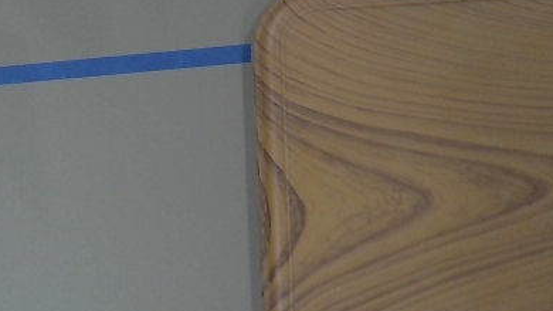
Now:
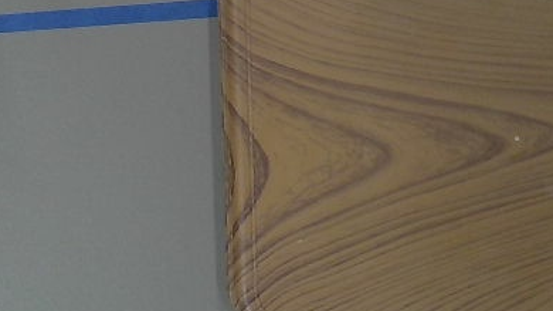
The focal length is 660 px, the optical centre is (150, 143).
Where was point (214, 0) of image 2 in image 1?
[248, 46]
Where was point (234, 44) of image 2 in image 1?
[269, 91]
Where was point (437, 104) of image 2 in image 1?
[477, 149]
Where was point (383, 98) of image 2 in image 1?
[422, 144]
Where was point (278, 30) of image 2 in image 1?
[314, 76]
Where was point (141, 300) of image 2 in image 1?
out of view
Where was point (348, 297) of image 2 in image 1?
out of view
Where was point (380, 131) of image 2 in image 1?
[419, 177]
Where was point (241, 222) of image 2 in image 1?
[278, 269]
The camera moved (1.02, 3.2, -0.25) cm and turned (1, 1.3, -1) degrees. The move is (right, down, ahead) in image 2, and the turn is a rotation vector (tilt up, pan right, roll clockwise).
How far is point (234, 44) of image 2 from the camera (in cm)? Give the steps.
Match in image 1: (269, 91)
Lens distortion: small
Corrected for the turn = (269, 91) rotated by (-1, -1.3, 1) degrees = (254, 105)
Parallax in y = 105 - 44 = 61 px
Pixels from centre = 105 - 143 = -38 px
Depth = (focal length * move down - pixels from centre * move ahead) / parallax = (660 * 3.2 - (-38) * (-0.25)) / 61 = (2112 - 9.5) / 61 = 2102.5 / 61 = 34.5 cm
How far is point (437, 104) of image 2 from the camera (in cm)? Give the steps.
Match in image 1: (477, 149)
Lens distortion: small
Corrected for the turn = (477, 149) rotated by (-1, -1.3, 1) degrees = (458, 166)
Parallax in y = 166 - 104 = 62 px
Pixels from centre = 166 - 143 = 23 px
Depth = (focal length * move down - pixels from centre * move ahead) / parallax = (660 * 3.2 - 23 * (-0.25)) / 62 = (2112 - (-5.75)) / 62 = 2117.75 / 62 = 34.2 cm
